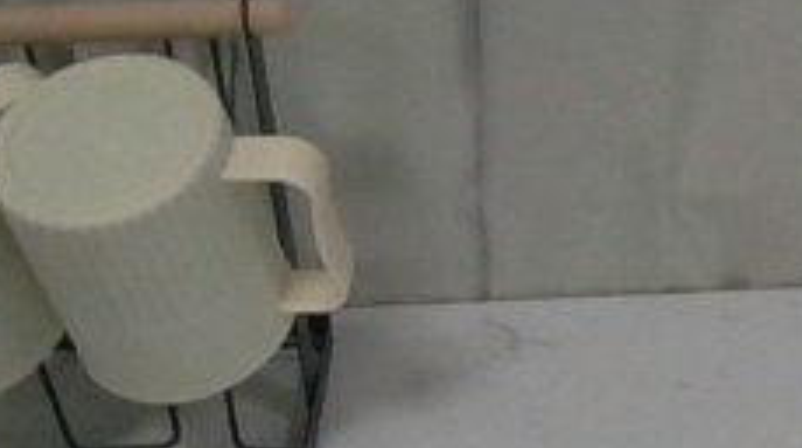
(1) will need to grip the cup seen at (131, 194), how wide is it
Use cm.
Solution: 9.3 cm.
(2) How far is the cup seen at (131, 194) from me, looking through this camera, in cm?
Solution: 42.2 cm.
